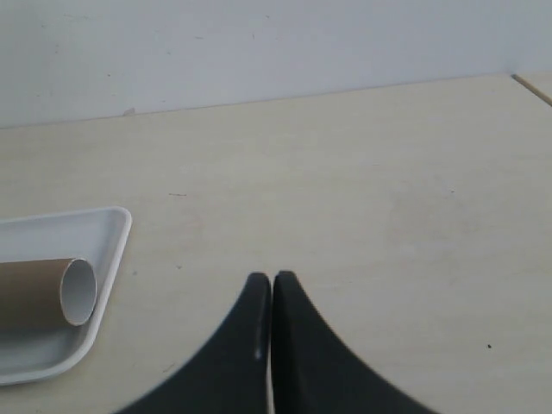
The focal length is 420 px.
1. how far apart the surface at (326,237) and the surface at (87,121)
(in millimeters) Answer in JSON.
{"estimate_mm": 471}
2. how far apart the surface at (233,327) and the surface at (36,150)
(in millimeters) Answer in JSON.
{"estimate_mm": 622}
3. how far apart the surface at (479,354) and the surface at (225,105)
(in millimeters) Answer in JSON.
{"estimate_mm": 500}
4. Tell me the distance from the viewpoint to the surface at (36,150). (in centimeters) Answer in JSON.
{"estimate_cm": 60.8}
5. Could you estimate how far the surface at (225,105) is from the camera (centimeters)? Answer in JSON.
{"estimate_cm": 66.6}
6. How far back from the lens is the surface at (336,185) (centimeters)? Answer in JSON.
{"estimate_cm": 45.6}
